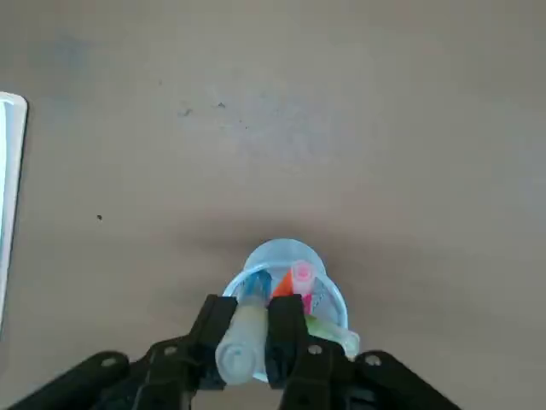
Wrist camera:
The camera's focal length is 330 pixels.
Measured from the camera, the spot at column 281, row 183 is 0.311 m away.
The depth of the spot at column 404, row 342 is 0.323 m.
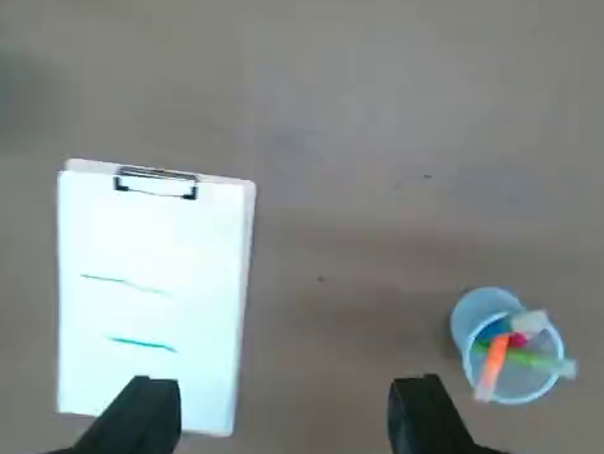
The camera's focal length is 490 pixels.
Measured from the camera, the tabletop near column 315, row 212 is 0.538 m away.
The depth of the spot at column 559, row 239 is 0.510 m.
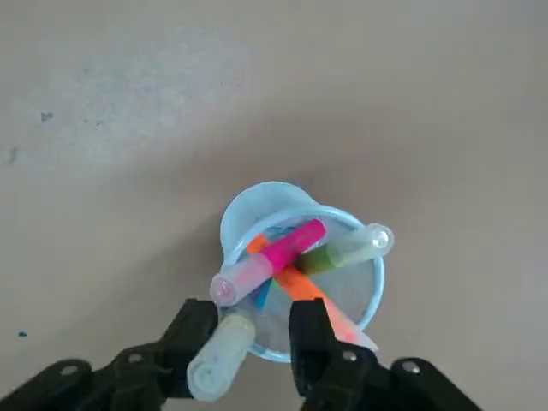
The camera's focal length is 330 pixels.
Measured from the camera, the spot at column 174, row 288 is 0.258 m away.
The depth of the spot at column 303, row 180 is 0.257 m.
